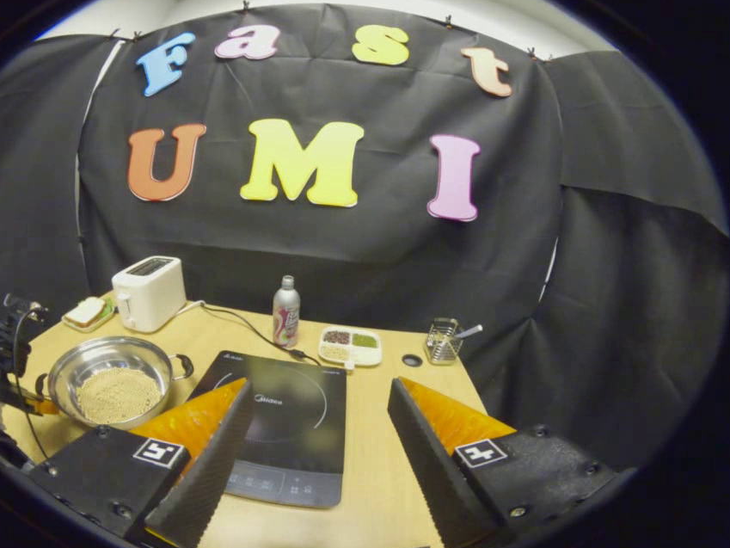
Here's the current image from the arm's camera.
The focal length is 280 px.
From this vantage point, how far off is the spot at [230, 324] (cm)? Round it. 69 centimetres
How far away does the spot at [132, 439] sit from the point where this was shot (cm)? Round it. 5 centimetres
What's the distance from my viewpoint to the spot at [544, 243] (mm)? 826 millimetres
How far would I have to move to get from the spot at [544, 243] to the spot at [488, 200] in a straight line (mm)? 282 millimetres
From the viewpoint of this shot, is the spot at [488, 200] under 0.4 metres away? no
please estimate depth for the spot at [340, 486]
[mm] 251 millimetres
